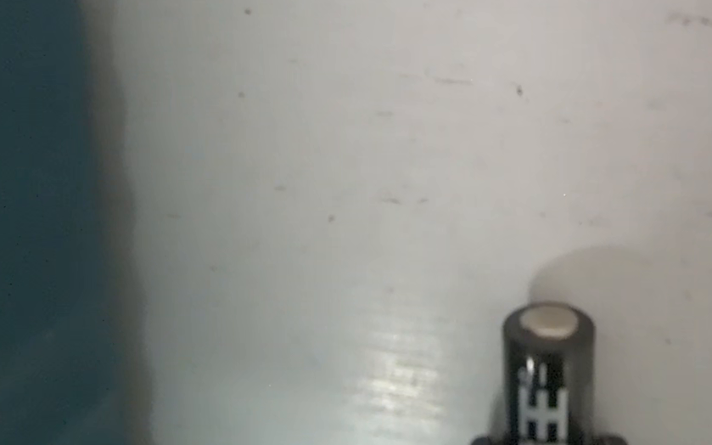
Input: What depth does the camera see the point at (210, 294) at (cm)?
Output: 10.7 cm
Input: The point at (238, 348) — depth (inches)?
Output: 4.3 in
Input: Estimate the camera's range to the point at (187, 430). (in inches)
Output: 4.7 in
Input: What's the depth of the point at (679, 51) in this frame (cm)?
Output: 6.8 cm
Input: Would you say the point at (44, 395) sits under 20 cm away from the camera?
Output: yes
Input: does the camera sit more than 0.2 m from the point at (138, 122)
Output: no
